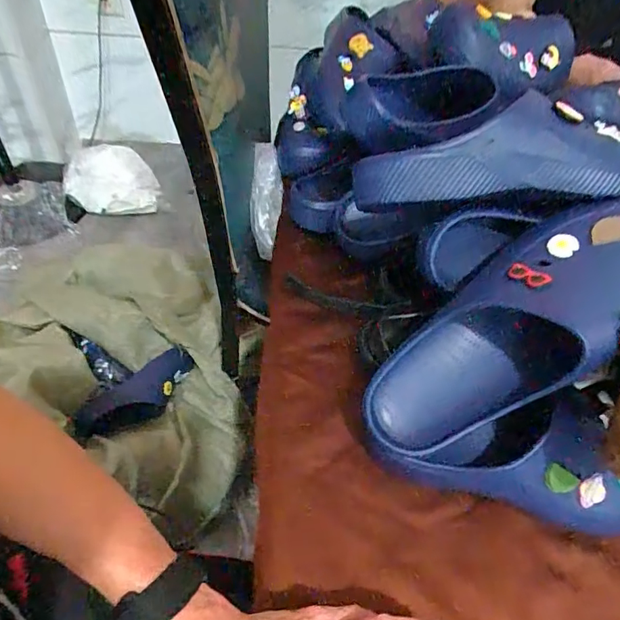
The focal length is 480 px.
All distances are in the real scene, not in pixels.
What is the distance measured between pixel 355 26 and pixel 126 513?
30.58 inches

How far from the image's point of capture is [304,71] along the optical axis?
749mm

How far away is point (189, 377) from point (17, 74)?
4.203ft

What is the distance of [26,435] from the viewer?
0.28 meters

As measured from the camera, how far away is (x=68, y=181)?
1511 mm

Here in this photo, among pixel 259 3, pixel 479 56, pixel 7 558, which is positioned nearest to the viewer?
pixel 7 558

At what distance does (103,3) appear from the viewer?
5.115 feet

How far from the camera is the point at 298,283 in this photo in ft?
2.51

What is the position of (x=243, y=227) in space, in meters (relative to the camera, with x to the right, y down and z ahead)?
(-0.104, -0.127, 0.742)

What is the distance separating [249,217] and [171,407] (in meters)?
0.48

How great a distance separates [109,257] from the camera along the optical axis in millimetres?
1205

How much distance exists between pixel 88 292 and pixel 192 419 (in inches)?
16.67

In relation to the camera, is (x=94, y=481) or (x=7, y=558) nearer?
(x=94, y=481)

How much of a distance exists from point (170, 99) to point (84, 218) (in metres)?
1.19

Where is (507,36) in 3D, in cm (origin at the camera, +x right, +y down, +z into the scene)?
(24.1, -33.3, 61.5)

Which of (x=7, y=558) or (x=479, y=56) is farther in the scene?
(x=479, y=56)

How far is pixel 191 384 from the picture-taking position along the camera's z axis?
1005 millimetres

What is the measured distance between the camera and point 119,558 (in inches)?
11.05

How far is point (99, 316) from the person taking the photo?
1.10m

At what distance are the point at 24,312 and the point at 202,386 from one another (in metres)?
0.43

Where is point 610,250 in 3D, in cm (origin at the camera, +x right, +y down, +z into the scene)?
(22.6, -4.4, 37.2)

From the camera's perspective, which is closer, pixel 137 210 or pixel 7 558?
pixel 7 558

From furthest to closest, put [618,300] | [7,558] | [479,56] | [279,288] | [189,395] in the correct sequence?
1. [189,395]
2. [279,288]
3. [479,56]
4. [7,558]
5. [618,300]
